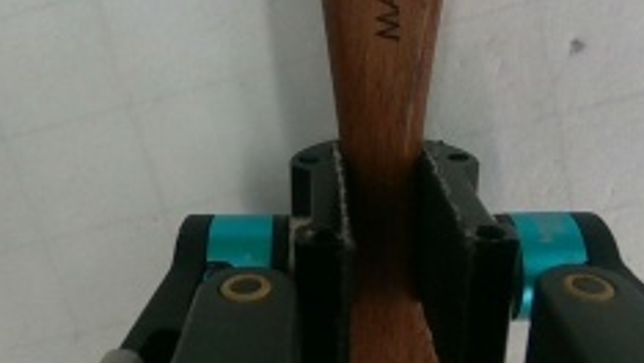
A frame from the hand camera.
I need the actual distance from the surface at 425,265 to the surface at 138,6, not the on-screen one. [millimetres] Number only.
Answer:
61
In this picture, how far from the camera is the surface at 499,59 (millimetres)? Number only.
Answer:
99
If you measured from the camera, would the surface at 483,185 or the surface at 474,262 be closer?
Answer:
surface at 474,262
